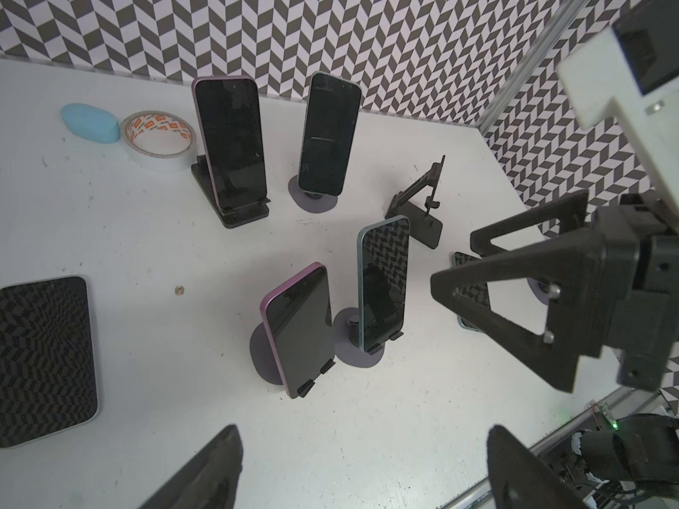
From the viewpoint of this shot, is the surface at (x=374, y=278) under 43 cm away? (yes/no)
yes
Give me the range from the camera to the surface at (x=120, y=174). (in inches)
16.7 in or so.
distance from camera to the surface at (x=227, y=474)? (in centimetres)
I'd estimate 8.1 cm.
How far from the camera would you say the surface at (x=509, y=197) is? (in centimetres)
Maybe 72.5 cm.
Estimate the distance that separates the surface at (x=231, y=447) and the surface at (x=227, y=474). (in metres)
I'd say 0.006 m.
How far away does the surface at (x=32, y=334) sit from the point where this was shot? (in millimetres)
I'd say 294 mm.
